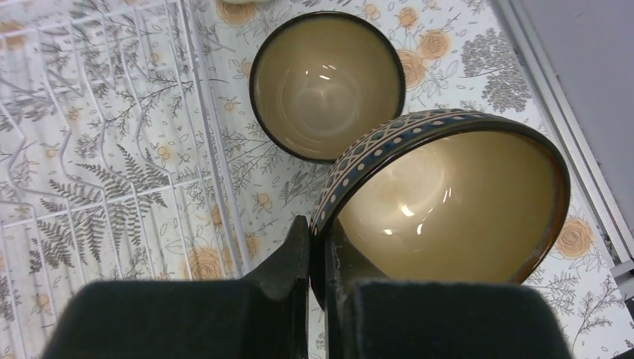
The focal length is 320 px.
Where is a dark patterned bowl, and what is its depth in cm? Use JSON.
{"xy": [443, 198], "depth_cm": 16.3}
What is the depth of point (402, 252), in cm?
16.3
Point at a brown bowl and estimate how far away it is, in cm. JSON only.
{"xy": [327, 82], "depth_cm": 30.5}
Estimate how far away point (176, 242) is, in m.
0.309
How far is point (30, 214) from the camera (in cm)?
30.6
